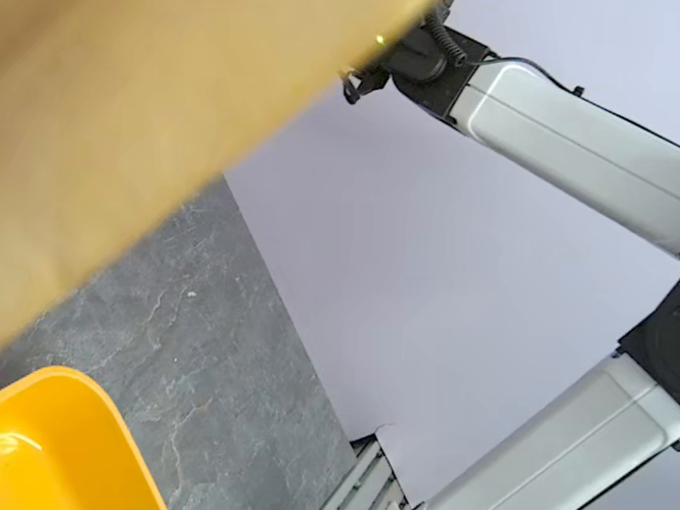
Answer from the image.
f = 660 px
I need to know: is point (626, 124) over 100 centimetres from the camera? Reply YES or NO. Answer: NO
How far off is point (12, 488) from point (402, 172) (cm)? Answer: 56.9 centimetres
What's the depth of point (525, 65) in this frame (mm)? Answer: 508 millimetres
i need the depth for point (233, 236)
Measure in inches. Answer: 30.9 inches
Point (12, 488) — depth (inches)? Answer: 15.0 inches
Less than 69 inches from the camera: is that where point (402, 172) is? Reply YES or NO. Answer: YES
